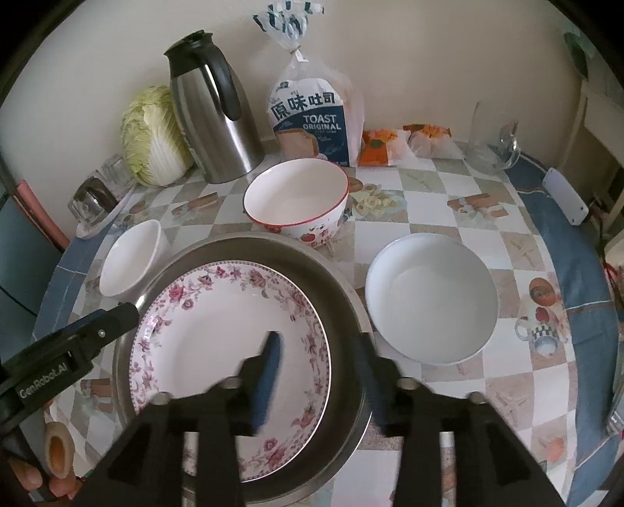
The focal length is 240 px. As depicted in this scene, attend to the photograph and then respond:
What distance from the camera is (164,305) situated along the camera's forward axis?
19.3 cm

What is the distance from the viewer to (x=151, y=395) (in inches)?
6.10

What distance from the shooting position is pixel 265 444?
0.450 feet

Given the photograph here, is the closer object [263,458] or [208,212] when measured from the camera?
[263,458]

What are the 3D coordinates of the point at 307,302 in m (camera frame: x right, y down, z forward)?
(-0.006, 0.020, 0.170)

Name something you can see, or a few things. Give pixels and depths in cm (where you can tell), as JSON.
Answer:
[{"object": "wide steel basin", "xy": [343, 312], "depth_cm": 16.7}, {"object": "red-rimmed bowl", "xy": [296, 195], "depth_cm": 29.8}, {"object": "glass pitcher", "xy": [491, 137]}, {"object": "pink-flowered plate", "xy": [218, 335], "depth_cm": 19.8}]

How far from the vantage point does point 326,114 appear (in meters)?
0.27

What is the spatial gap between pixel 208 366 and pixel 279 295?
0.299ft

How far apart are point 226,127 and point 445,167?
1.180 ft

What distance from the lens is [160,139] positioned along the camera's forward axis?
0.31m

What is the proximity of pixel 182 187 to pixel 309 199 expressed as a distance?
0.942 feet

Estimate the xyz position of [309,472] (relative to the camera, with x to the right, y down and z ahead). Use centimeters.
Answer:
(-0.4, 12.0, 10.8)

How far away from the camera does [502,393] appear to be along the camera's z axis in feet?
0.51

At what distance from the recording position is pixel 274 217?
11.36 inches

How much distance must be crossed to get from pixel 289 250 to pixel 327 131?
0.678 ft

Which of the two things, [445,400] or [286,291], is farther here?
[286,291]

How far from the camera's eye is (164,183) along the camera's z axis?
15.19 inches

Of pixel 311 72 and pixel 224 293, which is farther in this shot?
pixel 311 72
